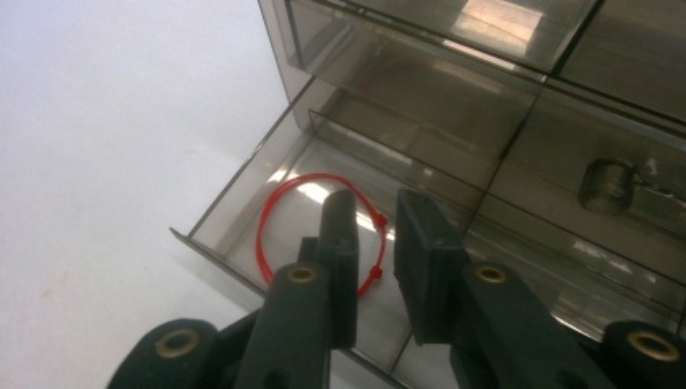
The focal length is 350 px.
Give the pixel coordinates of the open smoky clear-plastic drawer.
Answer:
(235, 208)

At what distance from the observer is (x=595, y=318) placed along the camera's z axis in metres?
0.12

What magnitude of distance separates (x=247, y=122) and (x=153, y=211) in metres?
0.06

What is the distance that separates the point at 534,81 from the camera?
0.08 metres

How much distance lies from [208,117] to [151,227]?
0.06 meters

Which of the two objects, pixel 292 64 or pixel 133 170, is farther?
pixel 133 170

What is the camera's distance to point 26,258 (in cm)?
14.3

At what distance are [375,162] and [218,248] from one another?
0.238ft

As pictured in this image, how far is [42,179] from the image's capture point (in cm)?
15.9

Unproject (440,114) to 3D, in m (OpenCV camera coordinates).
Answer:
(0.029, -0.024, 0.104)

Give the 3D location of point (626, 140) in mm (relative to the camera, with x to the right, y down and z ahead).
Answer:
(61, -12, 75)

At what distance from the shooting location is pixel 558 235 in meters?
0.13

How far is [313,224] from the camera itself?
139 millimetres

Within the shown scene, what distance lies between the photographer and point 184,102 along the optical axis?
0.17 m

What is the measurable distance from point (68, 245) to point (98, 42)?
122 millimetres

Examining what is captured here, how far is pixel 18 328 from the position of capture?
0.428 ft

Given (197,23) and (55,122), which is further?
(197,23)

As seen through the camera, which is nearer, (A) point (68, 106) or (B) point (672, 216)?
(B) point (672, 216)
